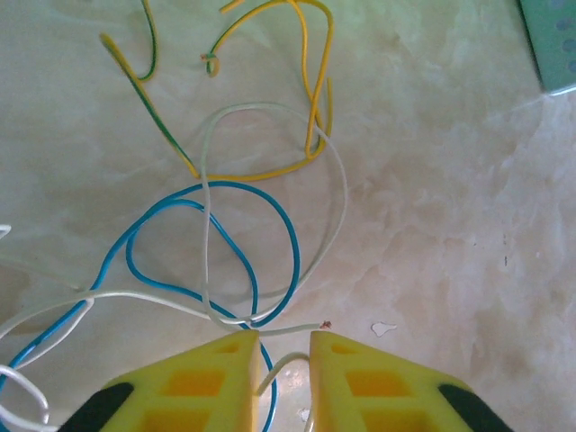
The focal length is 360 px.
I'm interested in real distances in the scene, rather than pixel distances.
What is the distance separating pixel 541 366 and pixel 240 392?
26.1 centimetres

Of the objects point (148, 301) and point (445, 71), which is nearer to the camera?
point (148, 301)

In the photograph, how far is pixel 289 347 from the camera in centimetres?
14.8

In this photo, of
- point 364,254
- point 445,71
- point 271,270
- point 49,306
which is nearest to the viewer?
point 49,306

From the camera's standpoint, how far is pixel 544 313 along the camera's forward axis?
0.800 ft

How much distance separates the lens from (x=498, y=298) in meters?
0.22

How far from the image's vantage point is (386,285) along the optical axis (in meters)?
0.18

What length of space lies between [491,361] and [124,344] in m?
0.21

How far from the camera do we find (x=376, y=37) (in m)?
0.19

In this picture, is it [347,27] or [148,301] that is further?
[347,27]

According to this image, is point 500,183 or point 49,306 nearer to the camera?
point 49,306

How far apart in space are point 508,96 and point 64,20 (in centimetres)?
26.6

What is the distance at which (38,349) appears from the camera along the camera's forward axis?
0.11 metres

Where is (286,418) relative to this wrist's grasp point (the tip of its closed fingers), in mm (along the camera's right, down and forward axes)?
(1, 47, 51)

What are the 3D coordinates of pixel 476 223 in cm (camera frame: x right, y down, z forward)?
(11.9, 0.3, 21.5)

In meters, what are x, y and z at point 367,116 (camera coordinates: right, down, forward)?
(0.044, -0.052, 0.180)

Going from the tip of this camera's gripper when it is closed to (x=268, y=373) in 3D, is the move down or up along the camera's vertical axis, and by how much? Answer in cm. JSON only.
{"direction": "down", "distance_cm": 2.5}

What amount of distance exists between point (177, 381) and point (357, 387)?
1.45 inches

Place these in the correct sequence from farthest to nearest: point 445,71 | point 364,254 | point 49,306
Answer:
point 445,71 → point 364,254 → point 49,306

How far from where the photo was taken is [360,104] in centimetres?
17.8

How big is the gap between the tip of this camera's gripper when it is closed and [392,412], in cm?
3.9

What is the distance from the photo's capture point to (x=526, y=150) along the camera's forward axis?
0.25m

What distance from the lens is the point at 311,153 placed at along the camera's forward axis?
16.1cm

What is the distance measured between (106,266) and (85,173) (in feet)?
0.10

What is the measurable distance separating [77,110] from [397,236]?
15.0 centimetres

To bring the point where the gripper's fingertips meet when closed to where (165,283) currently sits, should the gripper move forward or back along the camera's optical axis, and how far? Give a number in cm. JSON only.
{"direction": "forward", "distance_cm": 3.3}

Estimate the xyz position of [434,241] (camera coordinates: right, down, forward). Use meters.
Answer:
(0.085, 0.013, 0.196)
